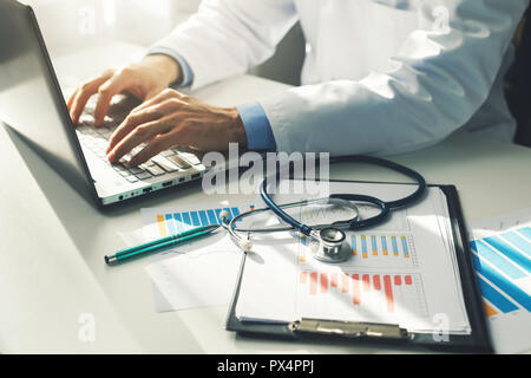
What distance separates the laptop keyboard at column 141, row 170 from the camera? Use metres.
0.878 m
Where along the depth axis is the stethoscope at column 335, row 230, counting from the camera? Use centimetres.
76.1 cm
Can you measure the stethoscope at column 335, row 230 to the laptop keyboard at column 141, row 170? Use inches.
10.1 in
